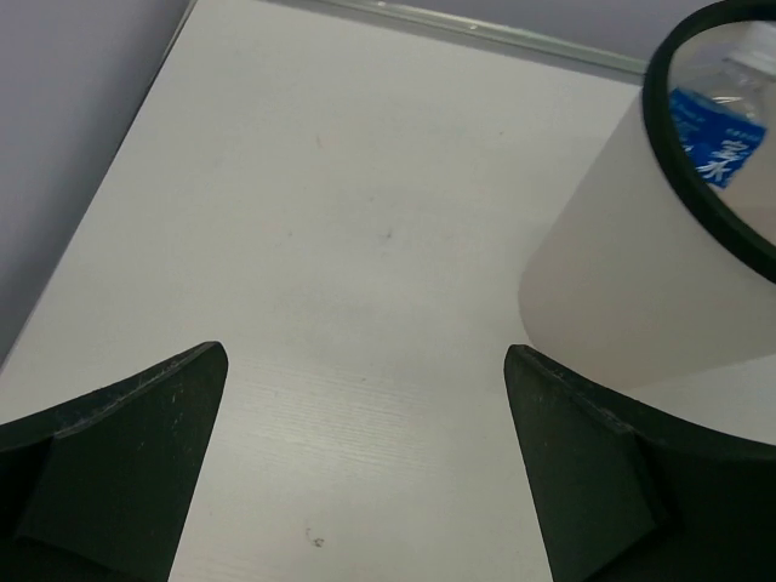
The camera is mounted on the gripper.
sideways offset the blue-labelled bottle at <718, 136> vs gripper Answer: Right 206 mm
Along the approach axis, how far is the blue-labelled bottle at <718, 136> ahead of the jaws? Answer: ~173 mm
